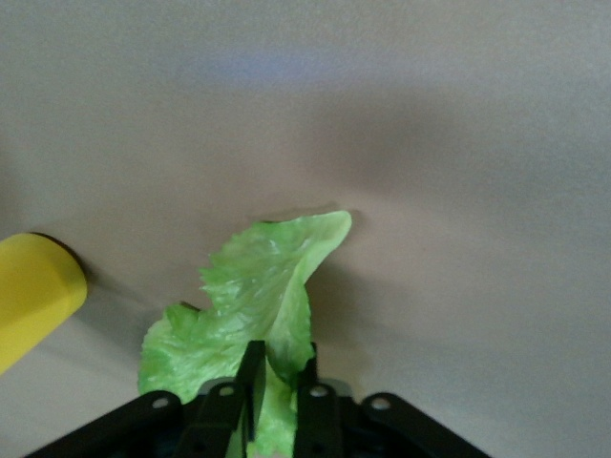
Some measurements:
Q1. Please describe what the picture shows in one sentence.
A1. A black gripper is at a green, lettuce-like leaf above a plain greyish surface, with a yellow rounded object partly visible at the left edge.

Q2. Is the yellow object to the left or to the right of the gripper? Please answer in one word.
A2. Left

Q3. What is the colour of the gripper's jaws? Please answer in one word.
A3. Black

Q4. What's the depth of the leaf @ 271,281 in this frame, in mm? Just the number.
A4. 146

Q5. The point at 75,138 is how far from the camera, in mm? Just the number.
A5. 149

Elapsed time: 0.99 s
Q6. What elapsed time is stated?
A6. 0.99 s

